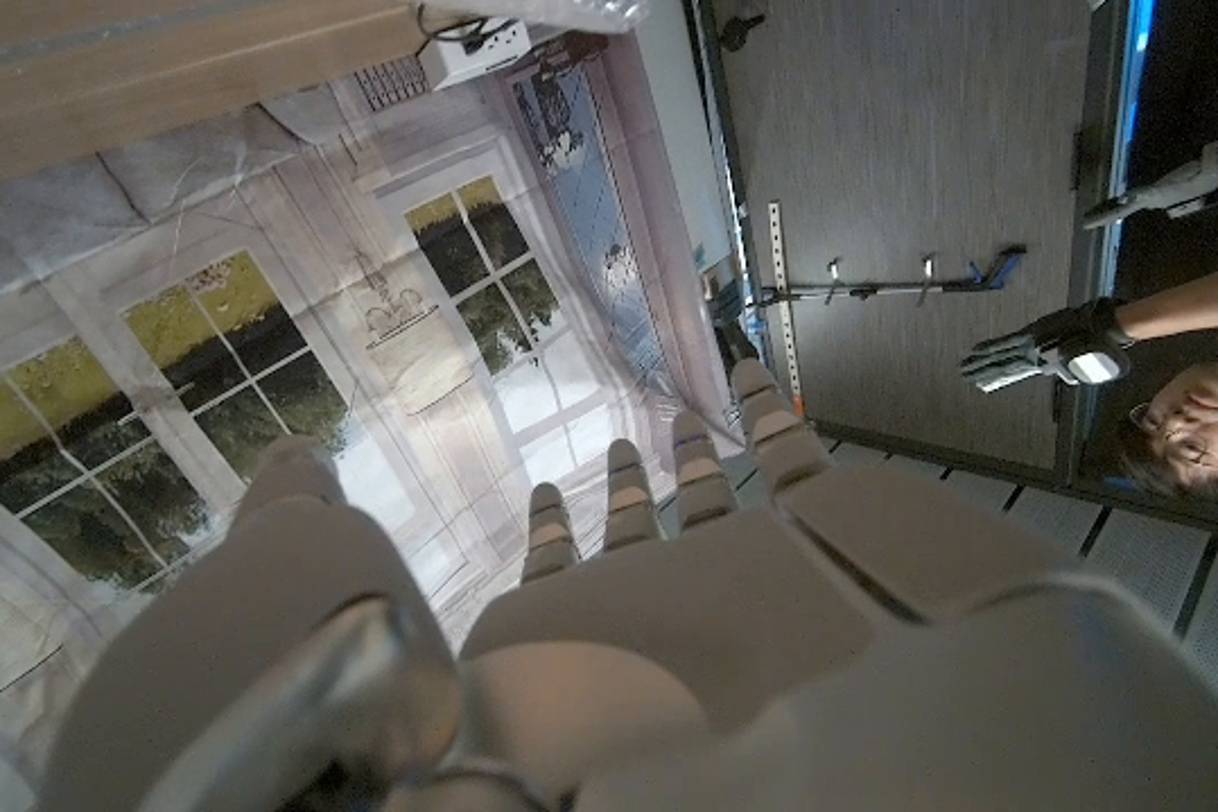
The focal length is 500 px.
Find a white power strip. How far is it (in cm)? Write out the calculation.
Pixel: (455, 62)
Endpoints: (423, 66), (526, 32)
Apparent span = √((526 − 423)² + (66 − 32)²) = 108 px
Real span ≈ 14.7 cm
Depth = focal length × real span / apparent span = 500 × 14.7 / 108 = 68.1 cm
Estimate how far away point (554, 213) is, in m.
0.842
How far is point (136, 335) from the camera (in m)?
0.567
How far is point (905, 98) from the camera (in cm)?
138.7
